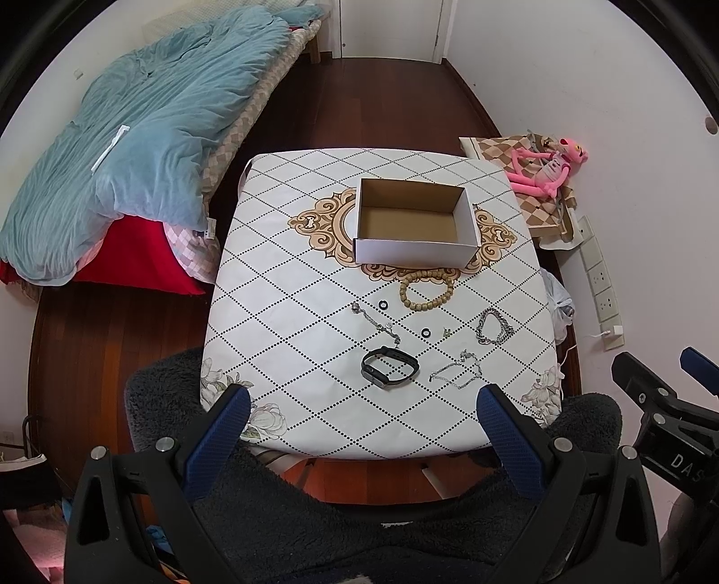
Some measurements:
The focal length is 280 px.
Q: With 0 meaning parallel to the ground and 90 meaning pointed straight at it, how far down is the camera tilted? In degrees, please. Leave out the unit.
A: 67
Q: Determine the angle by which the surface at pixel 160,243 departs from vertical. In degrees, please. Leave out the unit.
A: 17
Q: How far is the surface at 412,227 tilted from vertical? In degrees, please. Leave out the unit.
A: 89
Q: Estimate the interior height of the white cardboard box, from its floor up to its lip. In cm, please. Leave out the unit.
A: 7
